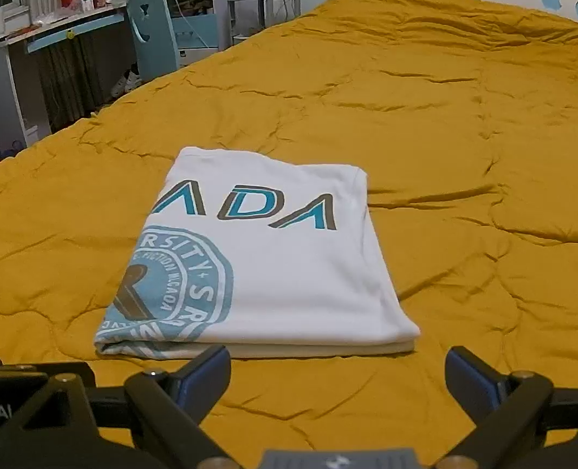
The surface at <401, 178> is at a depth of 54.8 cm.
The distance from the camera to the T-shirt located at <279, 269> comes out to 35.5 cm.
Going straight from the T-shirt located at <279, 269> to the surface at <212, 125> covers 45.2 cm.
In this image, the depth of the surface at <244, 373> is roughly 28.7 cm.
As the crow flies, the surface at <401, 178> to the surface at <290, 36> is 105.9 cm.
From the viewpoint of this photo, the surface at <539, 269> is 37.0 cm away.
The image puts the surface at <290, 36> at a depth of 137.0 cm.
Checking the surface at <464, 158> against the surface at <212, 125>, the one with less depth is the surface at <464, 158>.
